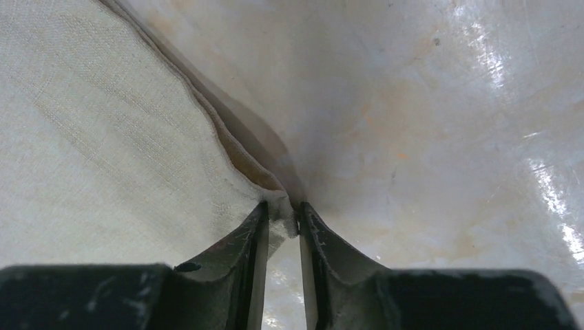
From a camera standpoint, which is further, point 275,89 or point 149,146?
point 149,146

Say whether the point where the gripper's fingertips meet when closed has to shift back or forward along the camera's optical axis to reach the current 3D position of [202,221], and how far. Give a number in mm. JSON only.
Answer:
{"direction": "forward", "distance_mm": 20}

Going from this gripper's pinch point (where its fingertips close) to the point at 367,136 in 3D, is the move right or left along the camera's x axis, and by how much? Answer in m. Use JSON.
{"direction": "right", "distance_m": 0.035}

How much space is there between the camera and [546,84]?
10.0 cm

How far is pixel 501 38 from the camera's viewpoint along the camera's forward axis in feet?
0.315

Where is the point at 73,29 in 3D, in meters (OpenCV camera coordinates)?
(-0.092, -0.057, 0.123)

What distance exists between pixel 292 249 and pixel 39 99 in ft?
0.496

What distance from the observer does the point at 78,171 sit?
0.555 feet

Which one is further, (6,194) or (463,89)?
(6,194)

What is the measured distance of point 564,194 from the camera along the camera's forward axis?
11.9 cm

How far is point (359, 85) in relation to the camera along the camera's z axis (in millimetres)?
113

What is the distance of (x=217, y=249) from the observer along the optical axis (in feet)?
0.285

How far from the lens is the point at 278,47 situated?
11.2cm

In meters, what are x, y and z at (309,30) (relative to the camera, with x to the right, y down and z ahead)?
(0.006, -0.049, 0.107)

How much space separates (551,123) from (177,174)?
0.162 m

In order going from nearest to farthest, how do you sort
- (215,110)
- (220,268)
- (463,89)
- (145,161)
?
(220,268) < (463,89) < (215,110) < (145,161)

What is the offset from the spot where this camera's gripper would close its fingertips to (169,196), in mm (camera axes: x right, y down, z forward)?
(-64, -4, 15)

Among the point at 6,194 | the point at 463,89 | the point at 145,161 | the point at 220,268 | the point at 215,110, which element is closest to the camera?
the point at 220,268

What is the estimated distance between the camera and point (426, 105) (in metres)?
0.112

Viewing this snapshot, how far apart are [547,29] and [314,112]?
80mm

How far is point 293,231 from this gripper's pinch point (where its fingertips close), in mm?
19

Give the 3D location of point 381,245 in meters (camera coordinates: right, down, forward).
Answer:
(0.046, 0.041, 0.154)

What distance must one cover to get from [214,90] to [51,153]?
113 mm

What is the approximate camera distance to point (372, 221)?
0.147 metres

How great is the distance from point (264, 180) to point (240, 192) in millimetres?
15

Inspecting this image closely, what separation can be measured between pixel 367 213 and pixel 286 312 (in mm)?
107

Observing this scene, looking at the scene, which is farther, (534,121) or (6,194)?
(6,194)
